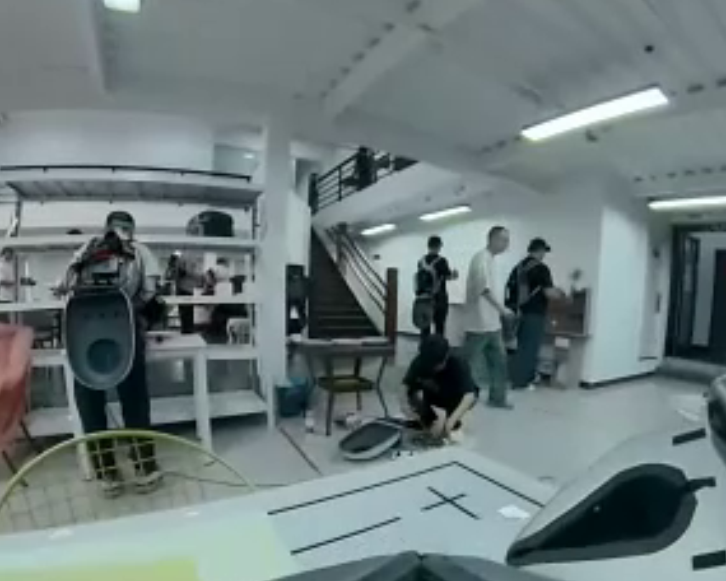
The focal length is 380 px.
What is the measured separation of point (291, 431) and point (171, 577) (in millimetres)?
2680

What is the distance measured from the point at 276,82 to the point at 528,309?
10.771 feet

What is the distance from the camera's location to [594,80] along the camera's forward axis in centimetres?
260.2

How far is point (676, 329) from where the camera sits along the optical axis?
474.8 centimetres

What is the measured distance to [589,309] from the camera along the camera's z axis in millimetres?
4230

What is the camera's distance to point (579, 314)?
14.194 ft

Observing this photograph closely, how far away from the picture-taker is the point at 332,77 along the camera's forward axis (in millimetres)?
3124

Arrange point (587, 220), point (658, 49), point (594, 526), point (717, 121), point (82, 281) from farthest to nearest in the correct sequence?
point (587, 220), point (717, 121), point (658, 49), point (82, 281), point (594, 526)

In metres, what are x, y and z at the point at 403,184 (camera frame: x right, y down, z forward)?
(0.556, -1.511, 5.487)

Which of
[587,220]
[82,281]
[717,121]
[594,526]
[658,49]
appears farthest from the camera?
[587,220]

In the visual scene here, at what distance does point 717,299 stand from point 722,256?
0.660m

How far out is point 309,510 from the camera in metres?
0.351

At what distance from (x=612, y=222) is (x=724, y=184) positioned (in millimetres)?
1454

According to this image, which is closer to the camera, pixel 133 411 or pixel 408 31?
pixel 133 411

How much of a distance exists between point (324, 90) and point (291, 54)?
1.886 ft

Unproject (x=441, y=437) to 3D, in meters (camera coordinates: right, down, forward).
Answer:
(0.536, 0.999, 2.459)

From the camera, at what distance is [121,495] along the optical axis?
167.4 centimetres

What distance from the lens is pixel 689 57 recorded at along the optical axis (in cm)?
197.7

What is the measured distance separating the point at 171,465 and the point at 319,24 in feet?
9.629

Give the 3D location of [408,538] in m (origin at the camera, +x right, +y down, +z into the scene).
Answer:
(0.038, 0.225, 0.301)

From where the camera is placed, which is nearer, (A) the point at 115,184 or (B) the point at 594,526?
(B) the point at 594,526

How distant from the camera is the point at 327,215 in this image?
633.1cm

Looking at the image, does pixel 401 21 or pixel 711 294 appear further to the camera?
pixel 711 294
